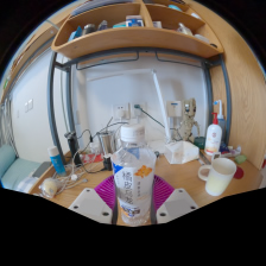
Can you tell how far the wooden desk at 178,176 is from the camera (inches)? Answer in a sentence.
The wooden desk at 178,176 sits 11.8 inches from the camera.
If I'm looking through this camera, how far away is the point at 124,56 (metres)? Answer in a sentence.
From the viewpoint of this photo, the point at 124,56 is 0.442 metres away.
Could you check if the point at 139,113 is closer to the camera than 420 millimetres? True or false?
false
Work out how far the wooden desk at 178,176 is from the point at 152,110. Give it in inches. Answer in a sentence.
The vector from the wooden desk at 178,176 to the point at 152,110 has a length of 14.1 inches.
